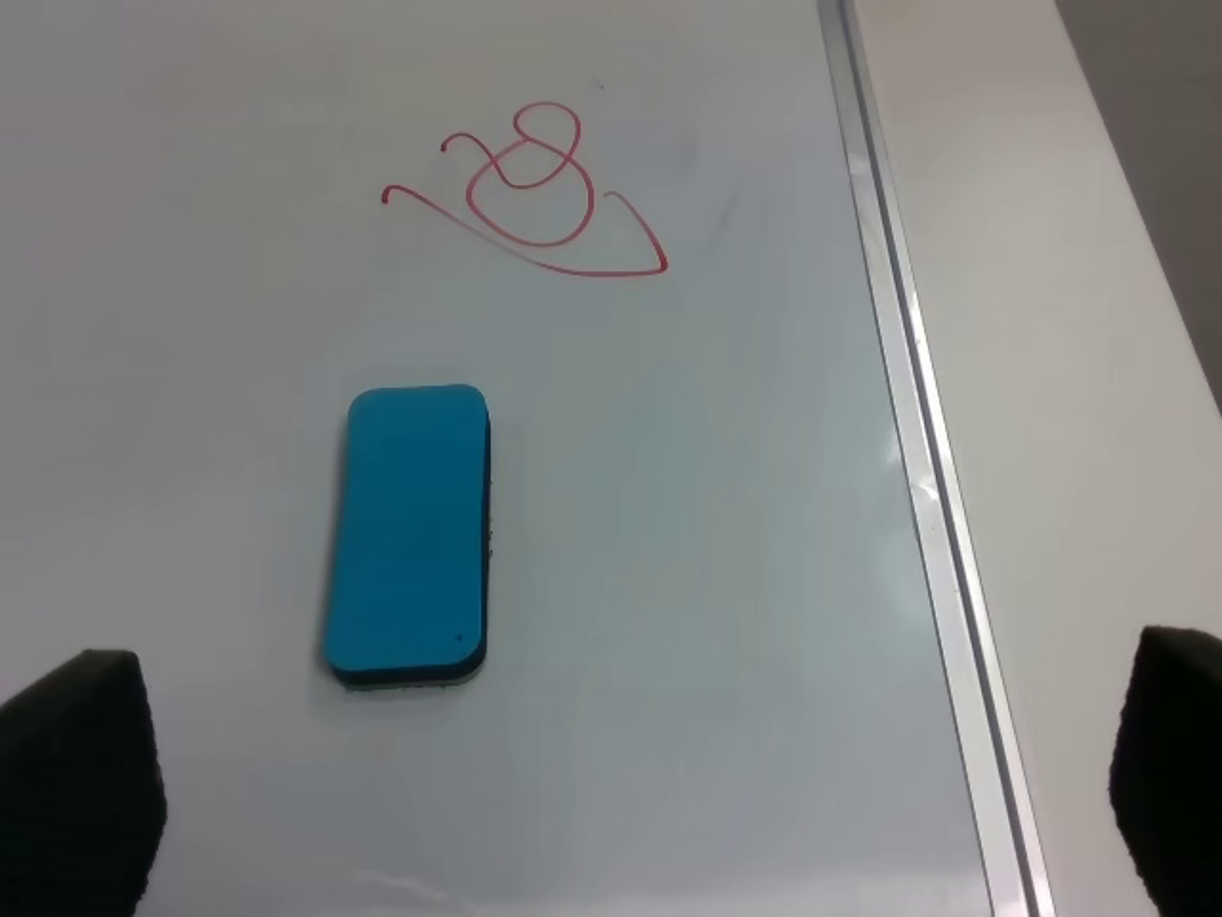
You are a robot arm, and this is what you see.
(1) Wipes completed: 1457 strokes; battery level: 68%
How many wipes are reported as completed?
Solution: 1457 strokes
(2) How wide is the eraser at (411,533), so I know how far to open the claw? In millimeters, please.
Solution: roughly 60 millimetres
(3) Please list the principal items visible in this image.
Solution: Whiteboard, blue eraser, red marker lines, dark gripper fingers
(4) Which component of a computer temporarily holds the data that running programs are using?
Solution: Random-access memory (RAM)
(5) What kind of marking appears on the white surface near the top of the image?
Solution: Looping red lines
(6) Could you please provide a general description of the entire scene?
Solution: A blue eraser with a dark underside rests on a glossy white surface resembling a whiteboard, with red curved lines drawn beyond it. A metallic strip runs along the right side of the surface. Two dark gripper fingers are partly visible at the lower left and right edges.
